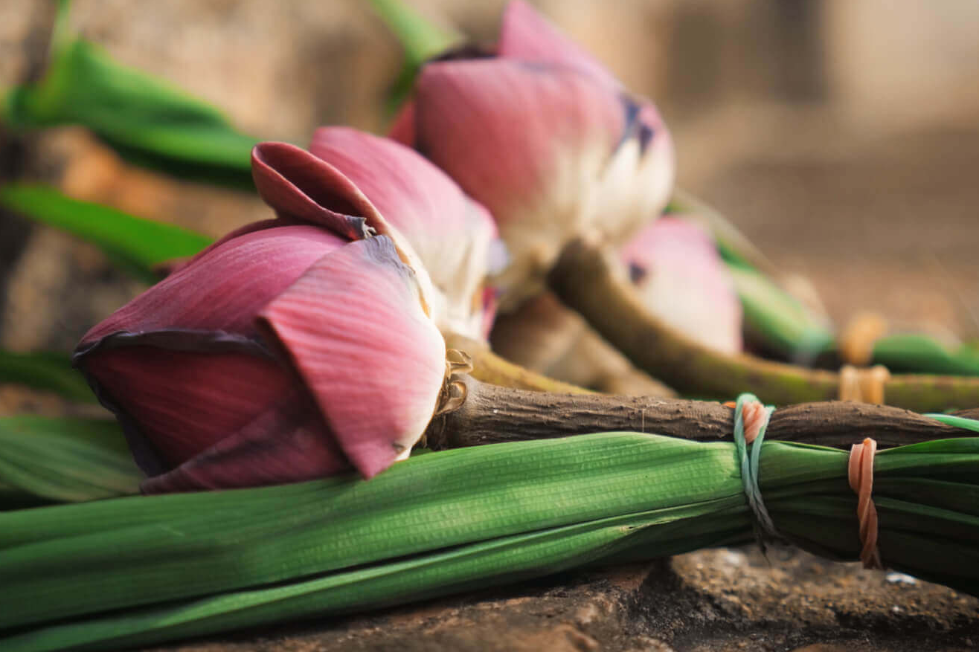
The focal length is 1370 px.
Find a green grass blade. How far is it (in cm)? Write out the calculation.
Position in the image: (126, 102)
Edges: (51, 53), (251, 185)
Size in the image = sqrt((251 - 51)**2 + (185 - 53)**2) = 240 px
Physical size ~ 7.7 cm
Distance = focal length * physical size / size in the image = 1370 * 7.7 / 240 = 44.0 cm
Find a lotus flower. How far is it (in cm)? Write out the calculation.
Position in the image: (277, 343)
Edges: (129, 438), (414, 255)
Size in the image = sqrt((414 - 129)**2 + (438 - 255)**2) = 339 px
Physical size ~ 6.5 cm
Distance = focal length * physical size / size in the image = 1370 * 6.5 / 339 = 26.3 cm
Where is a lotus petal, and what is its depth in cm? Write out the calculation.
Position in the image: (217, 287)
Edges: (74, 352), (332, 232)
Size in the image = sqrt((332 - 74)**2 + (352 - 232)**2) = 285 px
Physical size ~ 5.4 cm
Distance = focal length * physical size / size in the image = 1370 * 5.4 / 285 = 26.0 cm
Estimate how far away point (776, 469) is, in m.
0.285
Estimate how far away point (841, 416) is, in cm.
29.1
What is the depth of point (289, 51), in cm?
57.6
